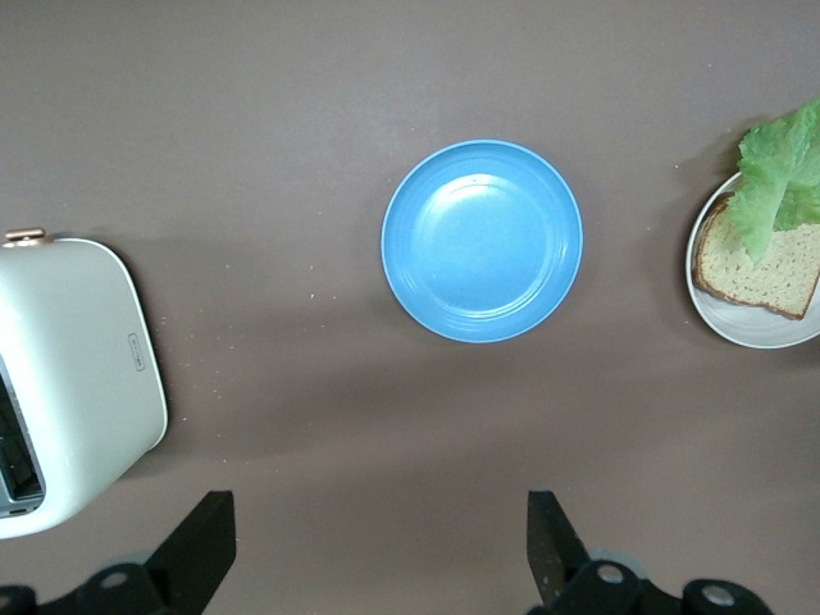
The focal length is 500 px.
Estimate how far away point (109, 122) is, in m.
0.47
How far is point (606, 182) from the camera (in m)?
0.50
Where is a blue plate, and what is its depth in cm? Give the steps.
Position in the image: (482, 233)
Edges: (382, 242), (582, 242)
Span in pixels = 582 - 382 = 200 px
Real span ≈ 19.8 cm
Distance from the camera = focal length × real span / span in pixels = 500 × 19.8 / 200 = 49.5 cm
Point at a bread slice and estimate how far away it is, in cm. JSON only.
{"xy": [782, 282], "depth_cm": 50.7}
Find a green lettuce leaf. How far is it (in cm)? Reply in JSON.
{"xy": [775, 197], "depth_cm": 47.0}
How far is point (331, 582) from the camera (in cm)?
59.0
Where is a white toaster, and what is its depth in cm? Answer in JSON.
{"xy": [83, 410], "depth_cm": 39.5}
